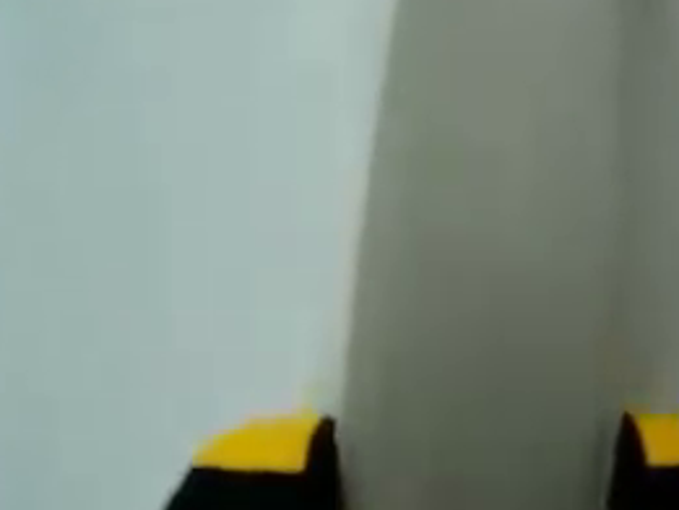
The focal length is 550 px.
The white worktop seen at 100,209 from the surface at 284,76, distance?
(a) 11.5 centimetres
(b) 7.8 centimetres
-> (b)
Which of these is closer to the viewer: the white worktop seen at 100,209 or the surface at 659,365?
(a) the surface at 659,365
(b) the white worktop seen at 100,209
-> (a)
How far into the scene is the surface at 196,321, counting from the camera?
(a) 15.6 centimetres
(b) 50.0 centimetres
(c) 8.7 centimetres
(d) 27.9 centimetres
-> (a)
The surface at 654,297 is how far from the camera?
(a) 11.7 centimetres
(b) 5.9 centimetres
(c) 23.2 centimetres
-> (a)
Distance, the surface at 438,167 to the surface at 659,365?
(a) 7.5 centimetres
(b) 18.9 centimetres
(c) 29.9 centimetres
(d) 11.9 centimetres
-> (a)
